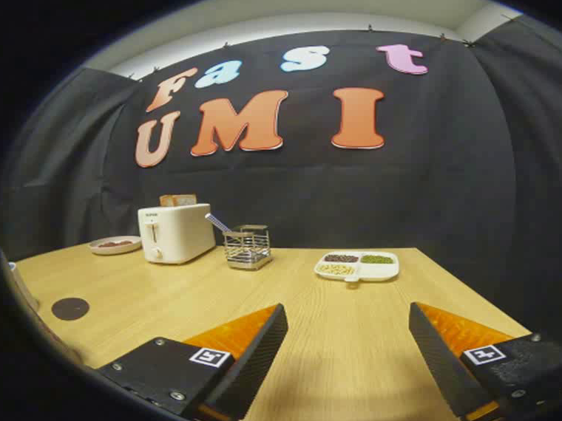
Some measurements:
How far is the wooden table at (335, 348) from me, looking through this camera? No need to be exact. Don't use digits.
Answer:
nineteen centimetres
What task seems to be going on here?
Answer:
A two-jawed gripper seems to be getting ready to handle food or kitchen items on a table.
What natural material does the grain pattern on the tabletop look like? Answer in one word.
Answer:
Wood
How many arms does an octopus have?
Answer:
An octopus has eight arms.
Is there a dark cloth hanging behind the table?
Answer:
Yes, there is.
